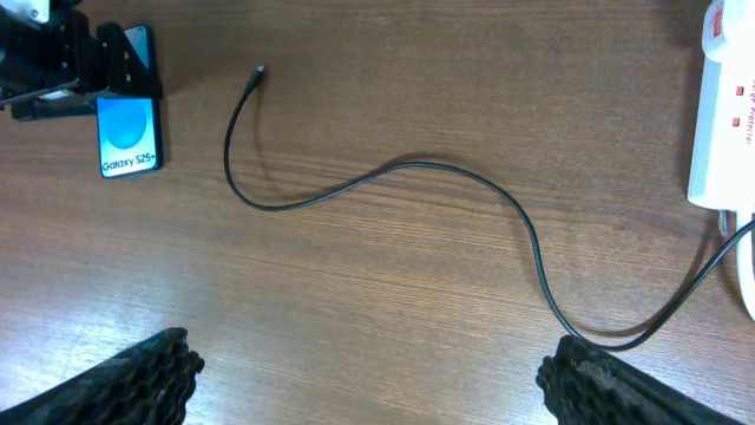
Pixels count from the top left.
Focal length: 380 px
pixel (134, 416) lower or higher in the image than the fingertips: lower
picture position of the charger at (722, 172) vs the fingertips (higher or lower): higher
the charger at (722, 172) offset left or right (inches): 9.8 right
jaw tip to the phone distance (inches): 16.8
